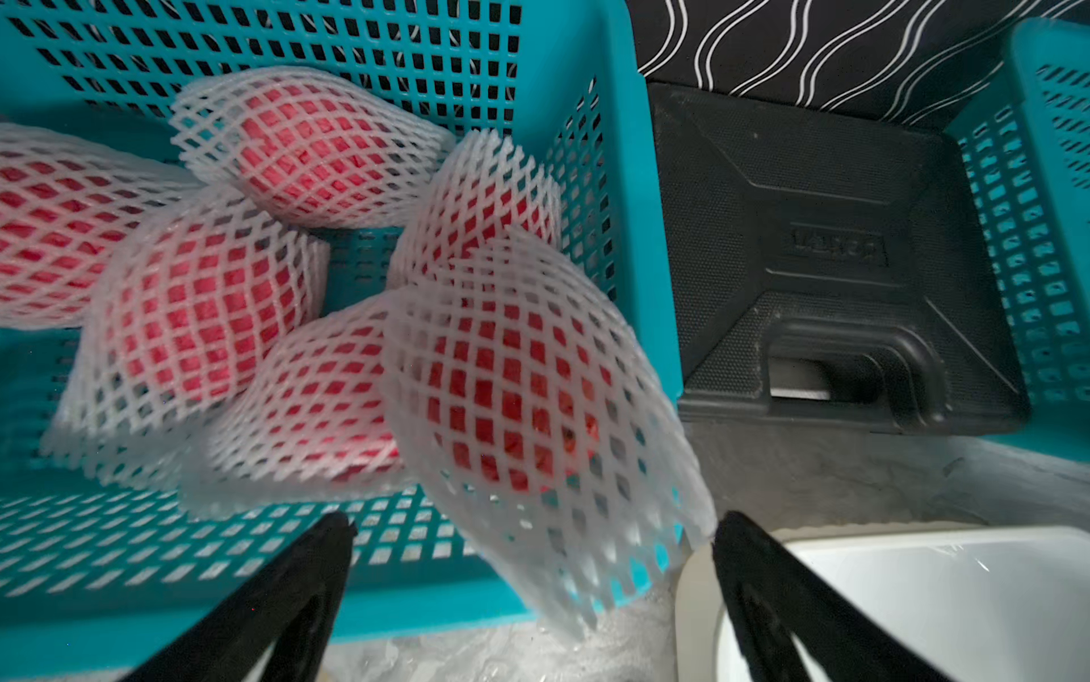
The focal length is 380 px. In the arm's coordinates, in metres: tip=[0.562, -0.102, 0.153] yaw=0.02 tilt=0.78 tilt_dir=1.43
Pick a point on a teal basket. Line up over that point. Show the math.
Teal basket: at (115, 572)
Going straight down, the gripper lands at: (510, 499)
Gap right in the image ≈ -0.130 m
Gap up in the image ≈ -0.014 m
Image right, in the arm's axes = (cos(yaw), sin(yaw)) = (cos(0.02), sin(0.02)) = (1.000, 0.020)
Image up, in the arm's axes = (-sin(yaw), cos(yaw)) = (-0.020, 1.000)
Move = gap right × image right + gap up × image up = -0.130 × (1.000, 0.020) + (-0.014) × (-0.020, 1.000) = (-0.130, -0.017) m
Target = tip + move = (0.562, -0.102) + (-0.130, -0.017) = (0.432, -0.119) m
Distance to move = √((-0.130)² + (-0.017)²) = 0.131 m
Lined up before moving (within 0.02 m)? 0.131 ≥ 0.02, so no
